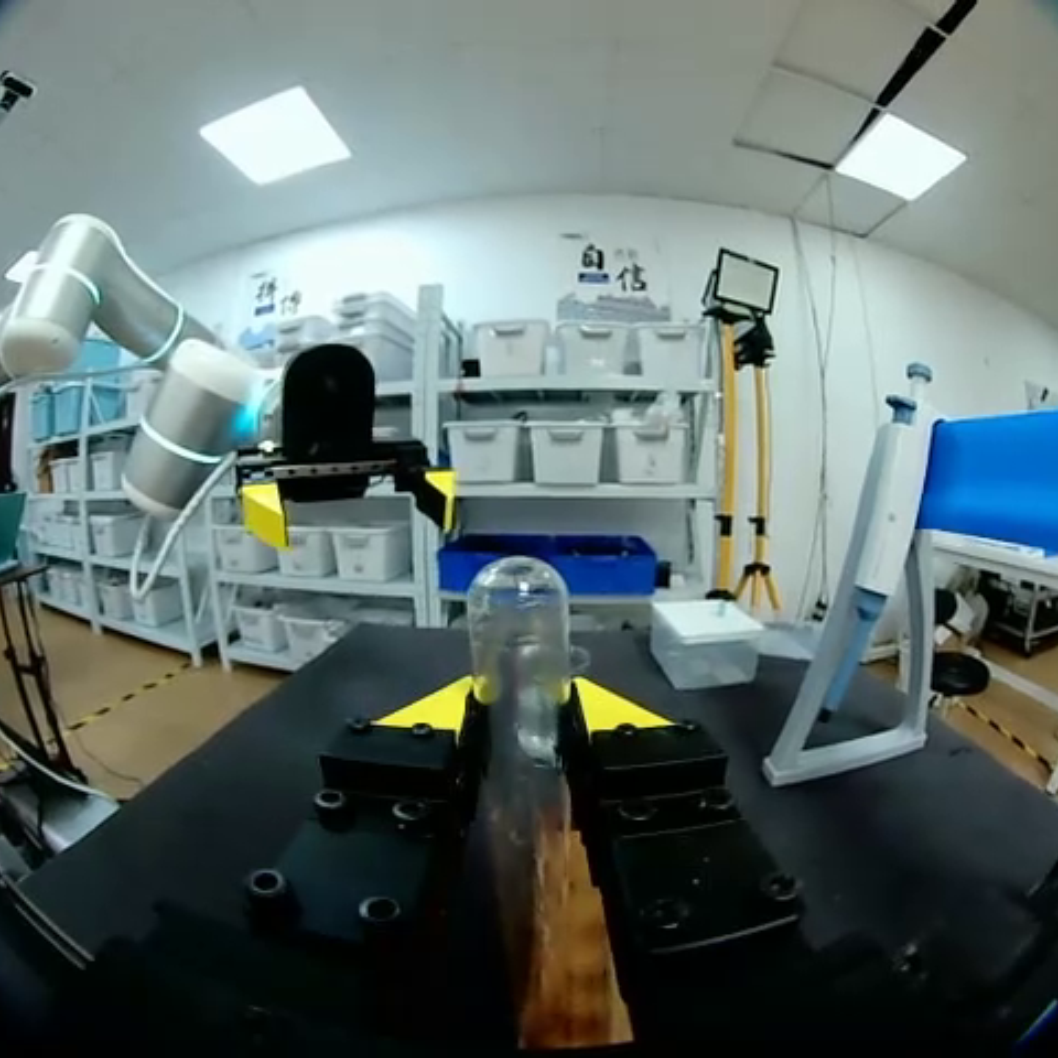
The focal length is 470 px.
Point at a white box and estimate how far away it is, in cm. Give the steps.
Pixel: (565, 446)
Opposite edges: (532, 452), (600, 452)
Apparent span = 600 − 532 = 68 px
Physical span ≈ 25.2 cm
Depth = focal length × physical span / apparent span = 470 × 25.2 / 68 = 174.2 cm
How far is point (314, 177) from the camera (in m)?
1.87
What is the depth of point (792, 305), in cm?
215.3
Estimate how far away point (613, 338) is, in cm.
175.6
